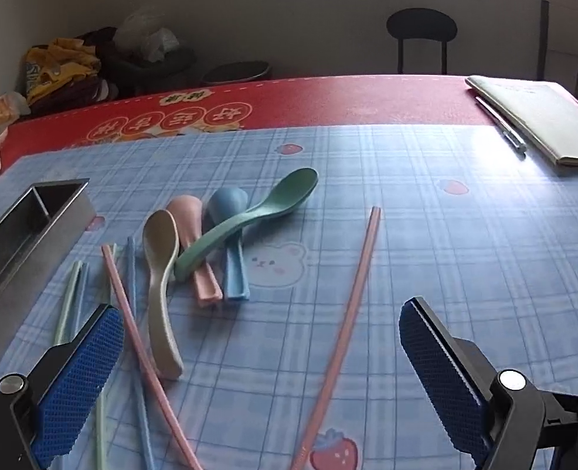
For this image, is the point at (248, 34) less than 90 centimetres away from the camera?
No.

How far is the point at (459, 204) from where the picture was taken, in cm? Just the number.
28.9

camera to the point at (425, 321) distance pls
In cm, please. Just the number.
9.5

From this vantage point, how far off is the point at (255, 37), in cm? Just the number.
115.6

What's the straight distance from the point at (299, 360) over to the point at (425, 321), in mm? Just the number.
121

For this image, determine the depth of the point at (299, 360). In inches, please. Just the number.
7.9

